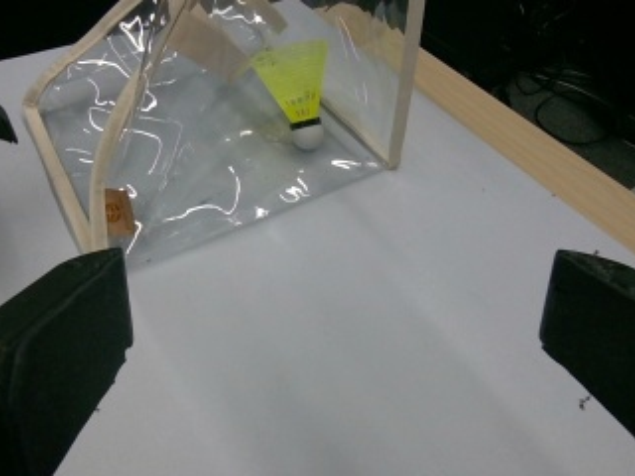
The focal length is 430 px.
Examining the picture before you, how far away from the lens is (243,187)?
1.103ft

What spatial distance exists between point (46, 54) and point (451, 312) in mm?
451

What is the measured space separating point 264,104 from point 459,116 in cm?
20.3

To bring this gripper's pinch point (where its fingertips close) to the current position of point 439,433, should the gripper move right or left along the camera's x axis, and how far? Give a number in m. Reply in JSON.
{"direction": "right", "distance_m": 0.063}

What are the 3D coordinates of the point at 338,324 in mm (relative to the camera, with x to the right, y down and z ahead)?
(13, 55, 274)

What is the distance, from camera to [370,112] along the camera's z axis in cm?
38.5

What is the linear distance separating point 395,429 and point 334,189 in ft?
0.60

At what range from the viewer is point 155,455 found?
21.6cm

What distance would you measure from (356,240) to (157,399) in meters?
0.17

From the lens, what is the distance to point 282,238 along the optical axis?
31.1 cm

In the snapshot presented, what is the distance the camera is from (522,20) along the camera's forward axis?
4.991 ft

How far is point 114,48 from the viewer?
0.35m

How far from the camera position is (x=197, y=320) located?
0.870ft

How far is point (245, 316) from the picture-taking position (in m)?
0.27

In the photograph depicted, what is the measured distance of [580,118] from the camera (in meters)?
1.55

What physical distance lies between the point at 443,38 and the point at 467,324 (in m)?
1.60

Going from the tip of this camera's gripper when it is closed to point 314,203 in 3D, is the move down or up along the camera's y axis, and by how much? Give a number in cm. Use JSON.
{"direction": "up", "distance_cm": 3.3}

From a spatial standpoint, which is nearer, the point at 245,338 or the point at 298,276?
the point at 245,338

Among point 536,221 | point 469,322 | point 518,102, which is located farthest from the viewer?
point 518,102

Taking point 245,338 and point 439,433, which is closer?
point 439,433

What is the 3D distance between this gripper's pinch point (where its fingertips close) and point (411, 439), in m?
0.17

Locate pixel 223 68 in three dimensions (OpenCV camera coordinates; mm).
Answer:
(-64, -114, 288)

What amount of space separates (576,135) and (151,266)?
1595 millimetres

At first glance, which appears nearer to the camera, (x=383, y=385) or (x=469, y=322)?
(x=383, y=385)

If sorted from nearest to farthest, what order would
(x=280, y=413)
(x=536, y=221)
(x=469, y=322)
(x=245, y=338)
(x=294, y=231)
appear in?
(x=280, y=413)
(x=245, y=338)
(x=469, y=322)
(x=294, y=231)
(x=536, y=221)

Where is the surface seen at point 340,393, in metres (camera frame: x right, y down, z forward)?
(0.013, 0.089, 0.247)

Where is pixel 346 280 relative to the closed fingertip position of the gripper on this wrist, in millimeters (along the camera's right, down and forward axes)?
(15, 23, 182)
